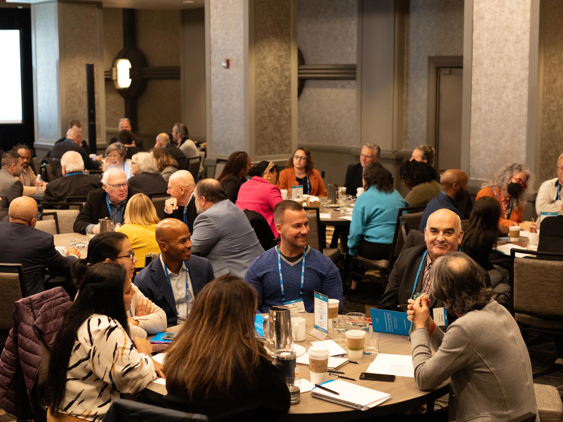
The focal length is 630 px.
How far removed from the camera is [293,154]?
849cm

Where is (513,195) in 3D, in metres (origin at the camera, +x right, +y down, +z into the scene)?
(2.04, -0.14, 5.54)

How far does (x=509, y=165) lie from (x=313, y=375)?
158 inches

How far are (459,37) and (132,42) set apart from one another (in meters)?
8.50

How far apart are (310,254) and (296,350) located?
29.4 inches

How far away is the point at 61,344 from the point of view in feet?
7.53

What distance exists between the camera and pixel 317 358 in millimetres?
2430

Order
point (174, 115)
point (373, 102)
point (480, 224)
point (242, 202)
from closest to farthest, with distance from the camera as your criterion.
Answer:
point (480, 224)
point (242, 202)
point (373, 102)
point (174, 115)

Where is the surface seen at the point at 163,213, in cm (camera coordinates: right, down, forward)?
(-108, 2, 576)

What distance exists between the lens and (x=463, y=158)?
22.6 feet

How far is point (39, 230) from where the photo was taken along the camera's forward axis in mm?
4137

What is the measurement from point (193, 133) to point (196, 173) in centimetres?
507

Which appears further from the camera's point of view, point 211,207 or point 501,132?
point 501,132

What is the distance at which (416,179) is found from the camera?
6218 millimetres

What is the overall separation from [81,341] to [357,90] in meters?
9.06

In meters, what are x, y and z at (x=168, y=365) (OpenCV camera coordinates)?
(-0.36, 0.50, 2.02)

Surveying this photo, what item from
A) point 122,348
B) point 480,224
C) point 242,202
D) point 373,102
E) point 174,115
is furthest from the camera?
point 174,115

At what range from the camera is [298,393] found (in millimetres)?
2274

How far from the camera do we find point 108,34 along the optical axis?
49.0 ft

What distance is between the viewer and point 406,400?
2.30 metres

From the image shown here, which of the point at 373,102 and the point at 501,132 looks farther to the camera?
the point at 373,102

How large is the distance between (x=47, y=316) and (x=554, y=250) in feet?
10.8

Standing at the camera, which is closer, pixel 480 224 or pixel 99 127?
pixel 480 224
